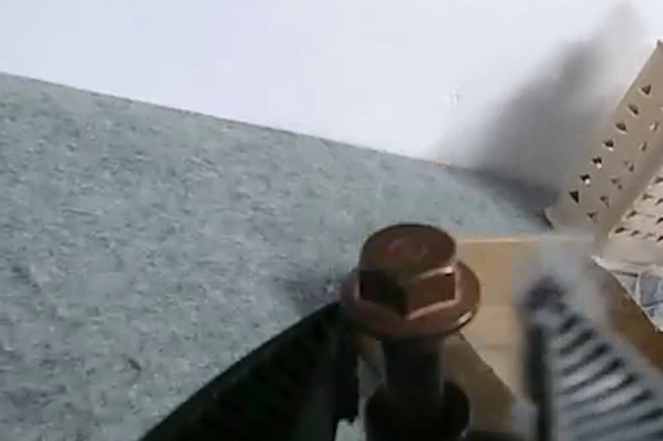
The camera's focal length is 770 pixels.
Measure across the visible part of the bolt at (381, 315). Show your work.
Physical size ≈ 1.7 cm
Endpoints: (343, 303), (446, 336)
Apparent size = √((446 - 343)² + (336 - 303)²) = 108 px
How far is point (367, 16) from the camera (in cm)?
49.0
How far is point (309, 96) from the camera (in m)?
0.507
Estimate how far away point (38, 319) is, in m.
0.277
